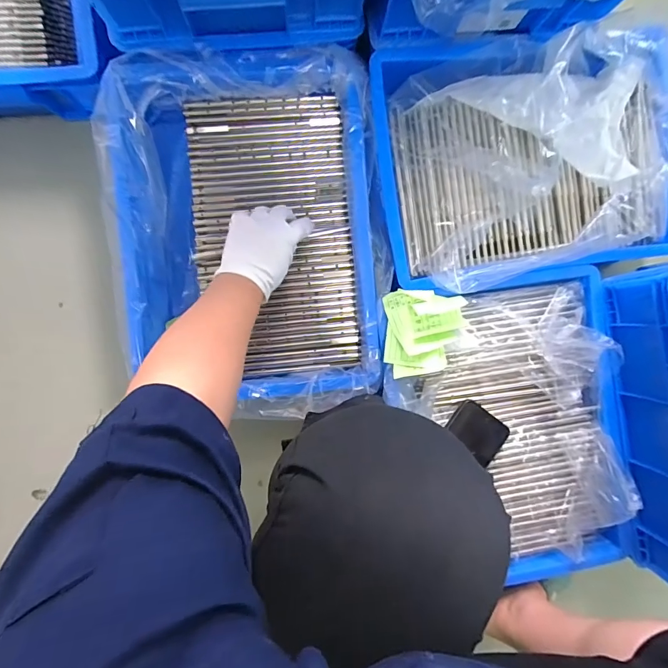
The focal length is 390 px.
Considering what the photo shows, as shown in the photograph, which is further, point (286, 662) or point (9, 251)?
point (9, 251)

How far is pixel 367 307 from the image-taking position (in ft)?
1.655

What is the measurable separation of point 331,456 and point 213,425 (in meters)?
0.083

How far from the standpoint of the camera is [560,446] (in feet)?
1.710

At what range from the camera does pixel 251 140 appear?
528mm

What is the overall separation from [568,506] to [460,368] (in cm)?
23.1

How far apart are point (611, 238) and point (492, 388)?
23.9 centimetres

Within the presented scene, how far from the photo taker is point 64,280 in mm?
760

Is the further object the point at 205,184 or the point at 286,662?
the point at 205,184

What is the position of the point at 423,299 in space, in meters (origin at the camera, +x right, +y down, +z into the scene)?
(0.112, -0.044, 0.494)

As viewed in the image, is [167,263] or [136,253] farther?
[167,263]

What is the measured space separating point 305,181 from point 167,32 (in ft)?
0.731

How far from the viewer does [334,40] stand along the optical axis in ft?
1.586

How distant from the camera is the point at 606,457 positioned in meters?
0.518

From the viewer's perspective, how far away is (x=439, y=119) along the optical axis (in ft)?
1.669

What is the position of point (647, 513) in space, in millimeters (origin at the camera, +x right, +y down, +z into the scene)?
(420, 241, 527)

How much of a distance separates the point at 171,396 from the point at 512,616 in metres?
0.561

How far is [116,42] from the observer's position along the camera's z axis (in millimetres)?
459

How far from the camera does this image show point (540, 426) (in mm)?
532

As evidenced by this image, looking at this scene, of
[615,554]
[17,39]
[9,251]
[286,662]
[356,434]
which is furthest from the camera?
[9,251]

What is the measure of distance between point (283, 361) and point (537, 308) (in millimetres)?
351

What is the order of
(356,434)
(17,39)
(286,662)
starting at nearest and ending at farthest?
(286,662), (356,434), (17,39)

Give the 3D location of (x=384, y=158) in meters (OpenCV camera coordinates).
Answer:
(0.063, -0.219, 0.492)
